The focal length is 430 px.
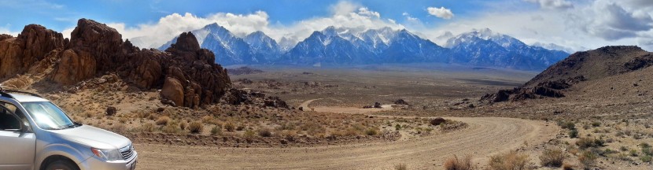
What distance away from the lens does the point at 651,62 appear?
2867 inches

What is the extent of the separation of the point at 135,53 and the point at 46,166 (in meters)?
29.3

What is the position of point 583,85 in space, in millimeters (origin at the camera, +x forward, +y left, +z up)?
(69074, -41713, -57)

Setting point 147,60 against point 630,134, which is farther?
point 147,60

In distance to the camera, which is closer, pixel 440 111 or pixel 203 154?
pixel 203 154

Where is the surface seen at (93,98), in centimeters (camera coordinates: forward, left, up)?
(2867, 1572, -92)

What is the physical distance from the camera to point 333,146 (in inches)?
712

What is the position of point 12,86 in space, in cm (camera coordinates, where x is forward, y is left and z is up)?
(2850, 2101, -13)

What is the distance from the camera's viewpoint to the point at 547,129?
94.1 ft

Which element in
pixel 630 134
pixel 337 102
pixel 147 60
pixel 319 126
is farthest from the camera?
pixel 337 102

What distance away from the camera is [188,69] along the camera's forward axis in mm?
35890

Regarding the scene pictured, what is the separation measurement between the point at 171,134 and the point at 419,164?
10.0 m

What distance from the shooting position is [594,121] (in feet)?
103

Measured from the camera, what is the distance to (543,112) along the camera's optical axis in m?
47.3

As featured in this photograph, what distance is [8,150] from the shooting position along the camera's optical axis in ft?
24.7

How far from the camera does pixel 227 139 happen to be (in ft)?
58.0

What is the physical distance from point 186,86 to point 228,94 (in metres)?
5.29

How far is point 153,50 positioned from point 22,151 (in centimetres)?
2962

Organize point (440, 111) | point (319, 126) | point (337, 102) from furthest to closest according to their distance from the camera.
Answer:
point (337, 102) > point (440, 111) > point (319, 126)

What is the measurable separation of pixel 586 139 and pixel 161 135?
1778 cm

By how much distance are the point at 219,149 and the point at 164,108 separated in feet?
47.4

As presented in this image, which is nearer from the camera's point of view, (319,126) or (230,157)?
(230,157)

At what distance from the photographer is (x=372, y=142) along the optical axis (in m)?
20.3
